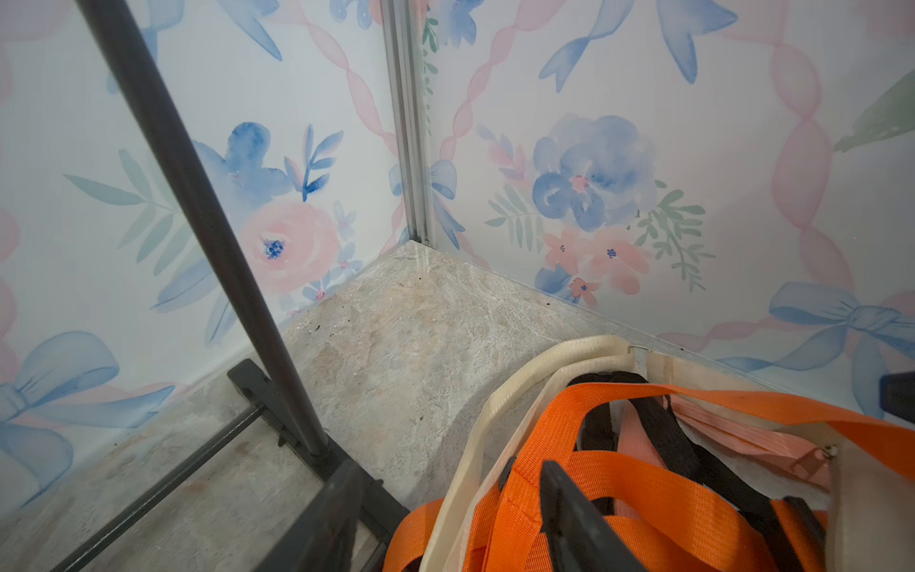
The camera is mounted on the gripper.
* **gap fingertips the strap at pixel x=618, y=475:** 22.9 cm.
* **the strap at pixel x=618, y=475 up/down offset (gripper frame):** 15.2 cm down.
